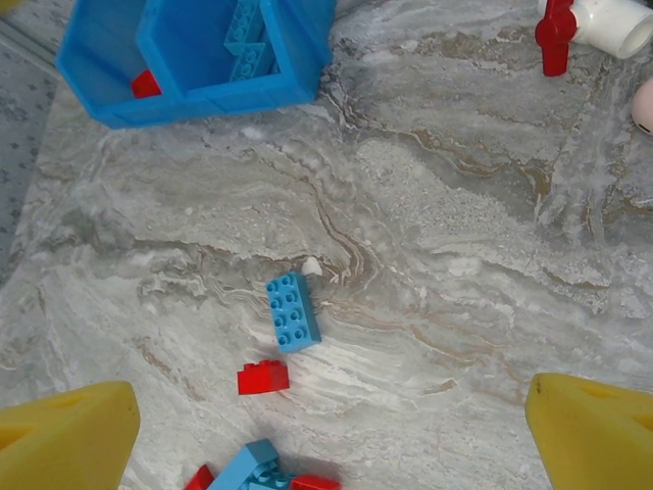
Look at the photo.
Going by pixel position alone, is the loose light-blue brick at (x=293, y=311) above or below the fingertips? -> above
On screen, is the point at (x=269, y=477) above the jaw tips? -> no
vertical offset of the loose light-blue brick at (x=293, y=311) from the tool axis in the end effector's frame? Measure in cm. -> down by 12.3 cm
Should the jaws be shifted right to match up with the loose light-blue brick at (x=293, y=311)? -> no
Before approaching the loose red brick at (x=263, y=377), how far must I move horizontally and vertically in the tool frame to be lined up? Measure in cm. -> left by 5.3 cm, down by 16.4 cm
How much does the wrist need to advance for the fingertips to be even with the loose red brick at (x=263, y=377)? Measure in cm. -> 17.9 cm
